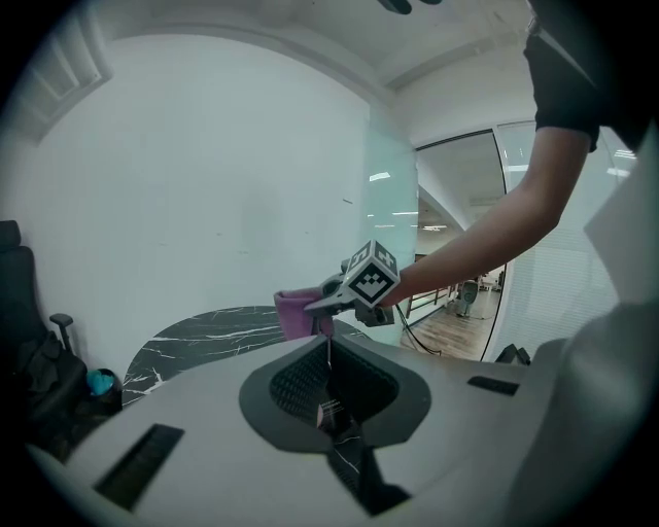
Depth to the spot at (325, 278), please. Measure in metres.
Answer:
Along the camera's viewing axis, the spot at (325, 278) is 1.006 metres out.
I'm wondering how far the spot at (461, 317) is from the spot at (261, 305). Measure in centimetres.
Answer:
The real-world distance between the spot at (261, 305) and the spot at (461, 317) is approximately 394.5 centimetres.
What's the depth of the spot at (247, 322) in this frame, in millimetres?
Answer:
In this image, the depth of the spot at (247, 322) is roughly 579 millimetres.
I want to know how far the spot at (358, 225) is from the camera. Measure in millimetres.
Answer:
From the viewpoint of this photo, the spot at (358, 225) is 1114 millimetres away.
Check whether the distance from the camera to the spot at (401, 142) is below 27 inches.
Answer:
no
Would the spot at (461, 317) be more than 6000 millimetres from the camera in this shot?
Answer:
no
